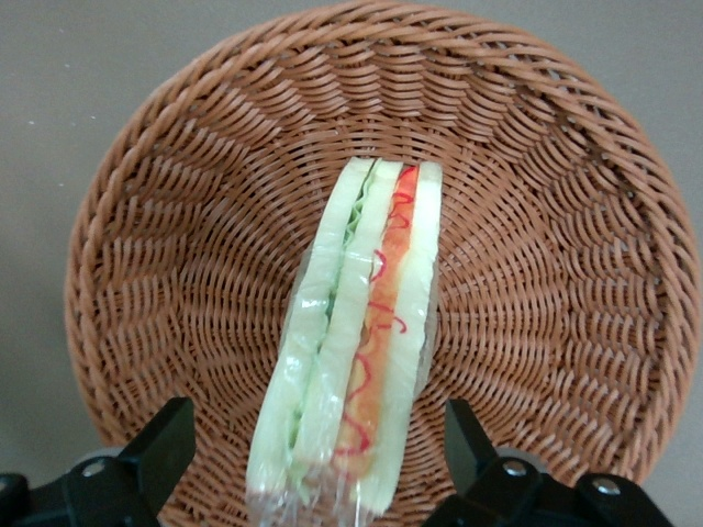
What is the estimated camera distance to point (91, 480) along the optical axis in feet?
0.329

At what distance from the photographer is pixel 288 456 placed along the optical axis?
0.128 meters

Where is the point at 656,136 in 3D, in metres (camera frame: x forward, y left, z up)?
(0.226, -0.161, 0.071)

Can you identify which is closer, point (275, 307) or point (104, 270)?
point (104, 270)

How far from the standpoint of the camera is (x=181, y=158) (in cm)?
20.1

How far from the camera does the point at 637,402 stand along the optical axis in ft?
0.655

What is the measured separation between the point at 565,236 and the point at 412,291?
0.109m

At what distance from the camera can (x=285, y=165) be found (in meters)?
0.224

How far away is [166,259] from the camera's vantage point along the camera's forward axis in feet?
0.756

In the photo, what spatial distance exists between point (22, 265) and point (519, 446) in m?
0.314

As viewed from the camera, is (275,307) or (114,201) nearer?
(114,201)

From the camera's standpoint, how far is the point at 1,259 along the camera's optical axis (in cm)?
25.6

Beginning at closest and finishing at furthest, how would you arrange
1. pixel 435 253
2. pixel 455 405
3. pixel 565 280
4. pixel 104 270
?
pixel 455 405, pixel 435 253, pixel 104 270, pixel 565 280

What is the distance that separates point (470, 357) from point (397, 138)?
0.418 feet

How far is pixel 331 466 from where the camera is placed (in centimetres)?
12.9

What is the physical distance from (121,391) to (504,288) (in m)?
0.210

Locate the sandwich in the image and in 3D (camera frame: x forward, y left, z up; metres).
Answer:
(363,329), at (0.151, -0.003, -0.022)

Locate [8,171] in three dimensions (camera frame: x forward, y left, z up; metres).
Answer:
(0.246, 0.201, 0.057)
